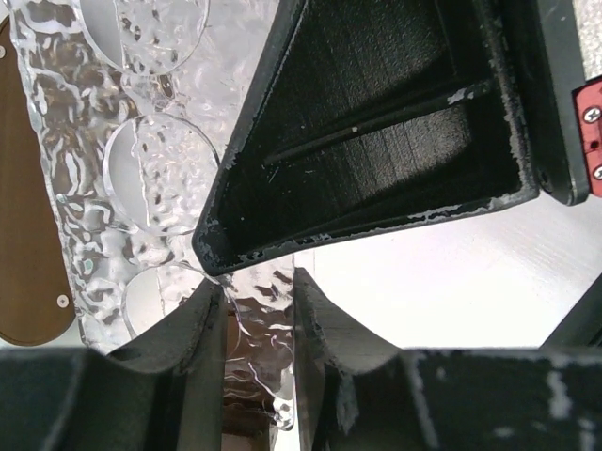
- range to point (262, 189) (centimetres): 10.1
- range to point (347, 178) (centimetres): 9.8
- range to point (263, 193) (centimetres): 10.2
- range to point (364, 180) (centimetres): 9.7
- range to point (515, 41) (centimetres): 6.8
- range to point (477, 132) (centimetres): 8.1
